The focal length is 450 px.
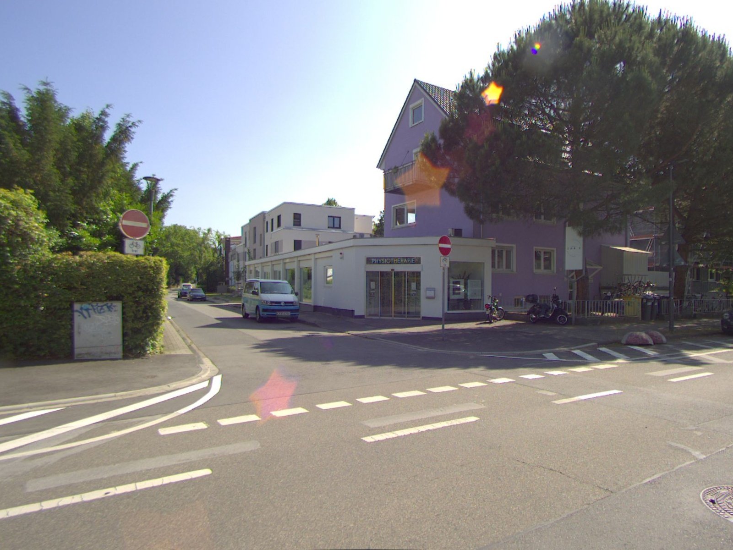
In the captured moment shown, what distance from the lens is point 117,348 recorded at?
8.78 m

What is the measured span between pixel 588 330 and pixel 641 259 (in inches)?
684

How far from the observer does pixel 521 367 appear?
26.9 ft

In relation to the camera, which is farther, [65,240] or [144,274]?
[65,240]

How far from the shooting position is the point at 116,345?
882cm

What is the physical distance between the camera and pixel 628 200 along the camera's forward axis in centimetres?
1453

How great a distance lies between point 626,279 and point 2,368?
29.1 m

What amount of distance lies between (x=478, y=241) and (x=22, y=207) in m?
17.0

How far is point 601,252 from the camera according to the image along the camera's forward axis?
27.7m

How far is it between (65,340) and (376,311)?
1382 cm

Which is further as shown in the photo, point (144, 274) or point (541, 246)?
point (541, 246)

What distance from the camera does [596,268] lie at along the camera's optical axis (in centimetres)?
2785

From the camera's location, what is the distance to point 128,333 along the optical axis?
9218 mm

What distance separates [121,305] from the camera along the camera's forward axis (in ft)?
29.1

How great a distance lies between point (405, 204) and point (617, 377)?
23.1 meters

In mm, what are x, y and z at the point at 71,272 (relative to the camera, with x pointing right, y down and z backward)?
(-5490, -46, -8449)

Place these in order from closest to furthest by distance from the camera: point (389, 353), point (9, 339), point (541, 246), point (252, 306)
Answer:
point (9, 339) < point (389, 353) < point (252, 306) < point (541, 246)

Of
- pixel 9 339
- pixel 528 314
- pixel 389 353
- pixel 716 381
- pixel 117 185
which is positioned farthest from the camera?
pixel 528 314

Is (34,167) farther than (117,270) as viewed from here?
Yes

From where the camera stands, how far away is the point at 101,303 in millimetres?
8699

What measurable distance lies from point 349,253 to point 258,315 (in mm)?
5053

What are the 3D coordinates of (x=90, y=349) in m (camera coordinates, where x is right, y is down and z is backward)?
(-5.24, 1.36, -8.58)

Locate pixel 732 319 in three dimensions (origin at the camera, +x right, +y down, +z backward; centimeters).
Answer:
(1250, 145, -1528)
